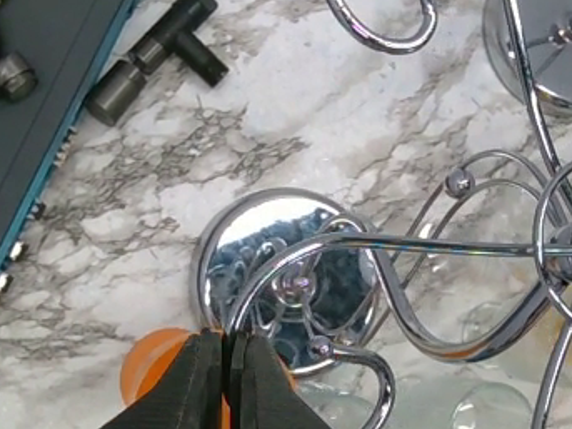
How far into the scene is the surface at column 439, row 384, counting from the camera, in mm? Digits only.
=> 527
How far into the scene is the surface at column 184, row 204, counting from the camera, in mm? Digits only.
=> 489
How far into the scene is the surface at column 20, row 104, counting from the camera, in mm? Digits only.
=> 423
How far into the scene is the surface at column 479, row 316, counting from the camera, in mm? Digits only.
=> 550
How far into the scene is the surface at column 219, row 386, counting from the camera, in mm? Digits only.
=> 110
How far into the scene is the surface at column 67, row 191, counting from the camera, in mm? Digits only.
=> 465
